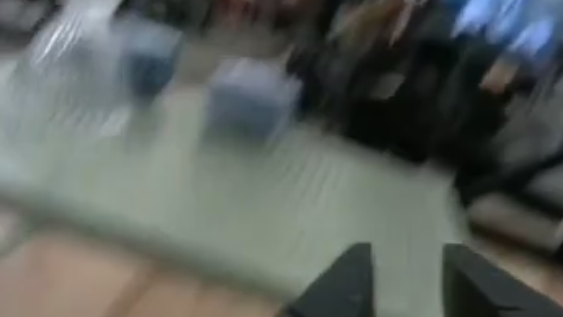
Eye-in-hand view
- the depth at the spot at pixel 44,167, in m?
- It's roughly 0.259 meters from the lens.
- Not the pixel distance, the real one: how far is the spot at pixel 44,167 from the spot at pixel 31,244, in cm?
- Roughly 16.2 centimeters.
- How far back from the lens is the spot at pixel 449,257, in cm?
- About 9.5 centimeters from the camera.
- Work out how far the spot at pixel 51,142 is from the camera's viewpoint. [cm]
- About 28.3 centimeters from the camera.
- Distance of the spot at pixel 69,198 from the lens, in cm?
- About 24.0 centimeters from the camera.
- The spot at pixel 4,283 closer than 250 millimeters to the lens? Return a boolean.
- false
